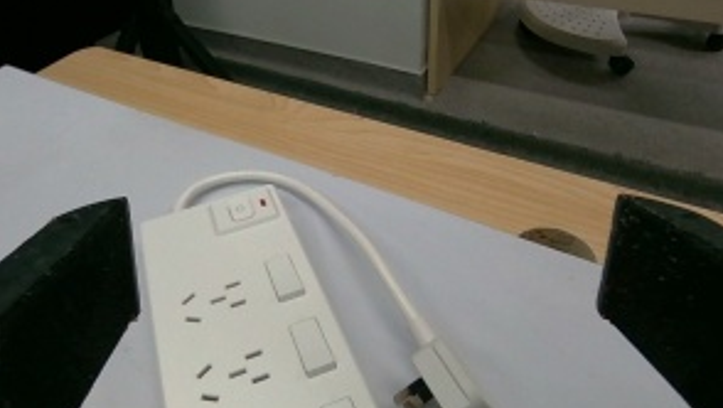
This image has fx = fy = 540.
**How far away does point x=350, y=296 sit from the point where this was shot?
Options: 87mm | 561mm | 161mm | 301mm**
301mm

**Which object has the greater depth, point x=190, y=138 or point x=188, y=320?
Options: point x=188, y=320 | point x=190, y=138**
point x=190, y=138

**Which is the far one, point x=571, y=404 or point x=682, y=72?
Options: point x=571, y=404 | point x=682, y=72**
point x=682, y=72

**Estimate the distance between the camera and point x=355, y=82.
Options: 1687mm | 3309mm**
1687mm

**what is distance of point x=207, y=271 to the camera
Options: 284mm | 163mm**
284mm

**Give the 3D distance separating point x=207, y=271 and point x=350, y=296.
Options: 125mm | 79mm | 198mm | 312mm**
79mm

